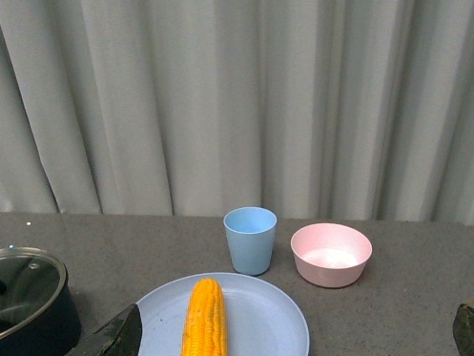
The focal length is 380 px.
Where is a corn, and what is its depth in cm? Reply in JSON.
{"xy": [203, 333], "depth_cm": 40.6}
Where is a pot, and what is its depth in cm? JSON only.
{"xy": [10, 344], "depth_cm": 36.8}
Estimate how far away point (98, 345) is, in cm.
8.1
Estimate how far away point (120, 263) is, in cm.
60.5
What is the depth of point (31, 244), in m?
0.655
